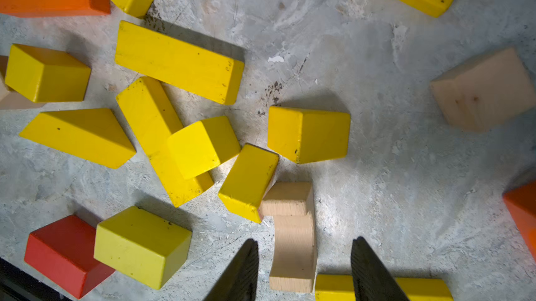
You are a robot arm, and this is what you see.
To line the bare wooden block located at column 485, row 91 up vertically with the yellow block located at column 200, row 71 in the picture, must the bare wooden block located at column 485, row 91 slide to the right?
No
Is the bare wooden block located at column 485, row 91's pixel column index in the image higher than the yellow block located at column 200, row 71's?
Yes
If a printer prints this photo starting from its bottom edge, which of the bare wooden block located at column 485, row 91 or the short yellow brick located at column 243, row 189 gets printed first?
The short yellow brick
